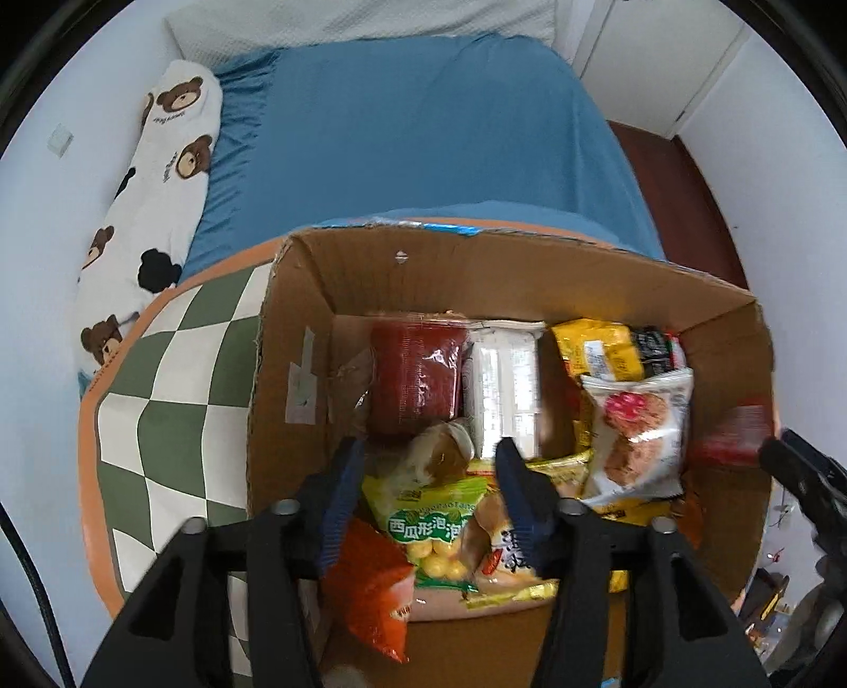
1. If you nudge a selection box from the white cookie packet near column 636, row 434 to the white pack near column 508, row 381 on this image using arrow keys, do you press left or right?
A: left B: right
A
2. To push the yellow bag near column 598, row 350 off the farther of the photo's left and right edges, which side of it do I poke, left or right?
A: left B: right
B
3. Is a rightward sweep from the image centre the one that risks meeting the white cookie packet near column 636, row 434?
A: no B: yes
B
